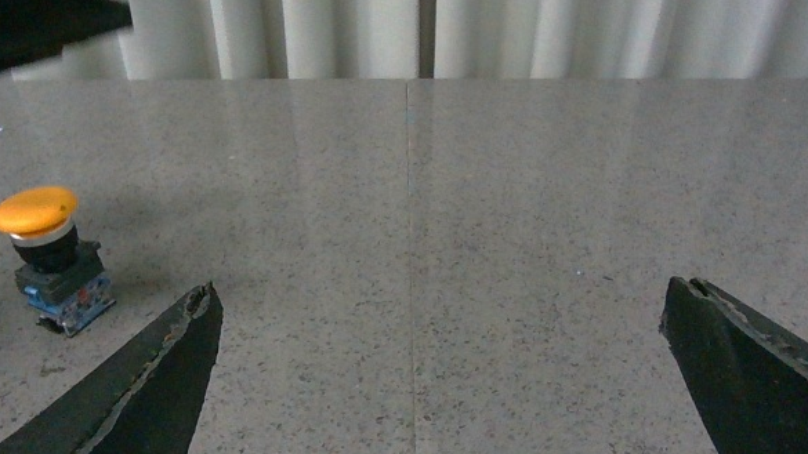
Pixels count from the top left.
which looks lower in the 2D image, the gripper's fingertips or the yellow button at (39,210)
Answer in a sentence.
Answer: In the 2D image, the gripper's fingertips appear lower than the yellow button at (39,210).
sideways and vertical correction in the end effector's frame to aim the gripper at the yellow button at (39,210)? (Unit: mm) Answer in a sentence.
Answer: In the end effector's frame, pointing the fingers straight at the yellow button at (39,210) calls for a shift of 179 mm left and 81 mm down.
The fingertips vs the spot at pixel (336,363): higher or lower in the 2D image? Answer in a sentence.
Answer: The fingertips are higher in the 2D image.
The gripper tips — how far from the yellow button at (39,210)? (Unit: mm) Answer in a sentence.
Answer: The yellow button at (39,210) is located 247 mm from the end effector's fingertips.
